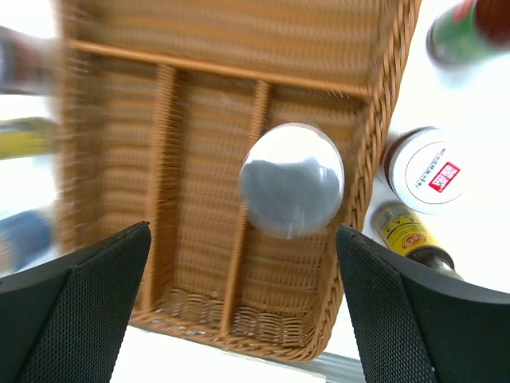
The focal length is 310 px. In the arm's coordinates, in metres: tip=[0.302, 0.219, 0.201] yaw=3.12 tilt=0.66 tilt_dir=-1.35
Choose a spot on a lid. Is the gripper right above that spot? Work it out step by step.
Lid: pixel (292, 179)
Where the gripper would land: (254, 212)
Error right in the image ≈ 0.022 m
Error up in the image ≈ 0.019 m
Image right, in the arm's axes = (cos(yaw), sin(yaw)) = (cos(3.12), sin(3.12)) = (-1.000, 0.022)
Image up, in the arm's axes = (-sin(yaw), cos(yaw)) = (-0.022, -1.000)
Move = error right × image right + error up × image up = 0.022 × (-1.000, 0.022) + 0.019 × (-0.022, -1.000) = (-0.022, -0.019) m
Target = tip + move = (0.302, 0.219) + (-0.022, -0.019) = (0.280, 0.200) m
Distance to move = √((-0.022)² + (-0.019)²) = 0.029 m
Lined up (within 0.02 m)? 0.029 ≥ 0.02, so no
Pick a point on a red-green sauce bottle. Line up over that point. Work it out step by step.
Red-green sauce bottle: pixel (466, 32)
Where the gripper would land: (254, 212)
Error right in the image ≈ 0.131 m
Error up in the image ≈ 0.111 m
Image right, in the arm's axes = (cos(yaw), sin(yaw)) = (cos(3.12), sin(3.12)) = (-1.000, 0.022)
Image up, in the arm's axes = (-sin(yaw), cos(yaw)) = (-0.022, -1.000)
Move = error right × image right + error up × image up = 0.131 × (-1.000, 0.022) + 0.111 × (-0.022, -1.000) = (-0.133, -0.108) m
Target = tip + move = (0.302, 0.219) + (-0.133, -0.108) = (0.169, 0.111) m
Distance to move = √((-0.133)² + (-0.108)²) = 0.171 m
Lined up to begin with (within 0.02 m)? 0.171 ≥ 0.02, so no
